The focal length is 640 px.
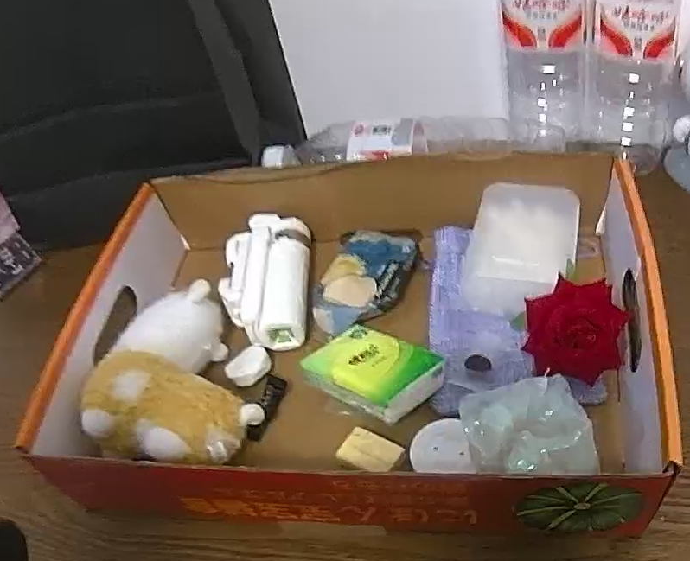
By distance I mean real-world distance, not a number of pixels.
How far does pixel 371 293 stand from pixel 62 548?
25.1 cm

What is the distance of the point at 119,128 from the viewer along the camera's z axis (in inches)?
18.64

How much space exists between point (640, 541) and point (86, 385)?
1.046ft

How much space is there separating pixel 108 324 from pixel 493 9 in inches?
14.31

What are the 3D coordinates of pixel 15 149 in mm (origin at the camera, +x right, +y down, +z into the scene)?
(-285, -126, 502)

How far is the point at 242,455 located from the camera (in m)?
0.359

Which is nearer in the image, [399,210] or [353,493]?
[353,493]

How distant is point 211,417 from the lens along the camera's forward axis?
33.1cm

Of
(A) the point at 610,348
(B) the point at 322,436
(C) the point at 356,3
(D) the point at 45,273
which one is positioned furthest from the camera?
(D) the point at 45,273

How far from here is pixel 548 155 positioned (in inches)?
15.66

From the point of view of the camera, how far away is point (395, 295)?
0.401 metres

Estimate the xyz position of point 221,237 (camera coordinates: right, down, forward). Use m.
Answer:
(-0.095, -0.035, 0.495)

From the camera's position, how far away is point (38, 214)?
0.547 metres

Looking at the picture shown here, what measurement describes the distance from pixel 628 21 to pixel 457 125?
0.145 meters

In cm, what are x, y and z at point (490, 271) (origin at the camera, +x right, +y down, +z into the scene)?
(8.3, -0.6, 36.6)

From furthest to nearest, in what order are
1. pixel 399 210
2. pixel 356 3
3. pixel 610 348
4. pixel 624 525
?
pixel 356 3, pixel 399 210, pixel 610 348, pixel 624 525

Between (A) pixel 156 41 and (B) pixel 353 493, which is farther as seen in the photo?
(A) pixel 156 41

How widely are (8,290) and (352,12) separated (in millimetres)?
387

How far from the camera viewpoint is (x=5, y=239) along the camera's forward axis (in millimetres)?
607

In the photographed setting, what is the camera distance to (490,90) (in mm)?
522

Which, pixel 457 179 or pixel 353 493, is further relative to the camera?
pixel 457 179

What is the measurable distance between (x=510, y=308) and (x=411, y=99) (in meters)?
0.255

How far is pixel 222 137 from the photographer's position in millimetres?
461
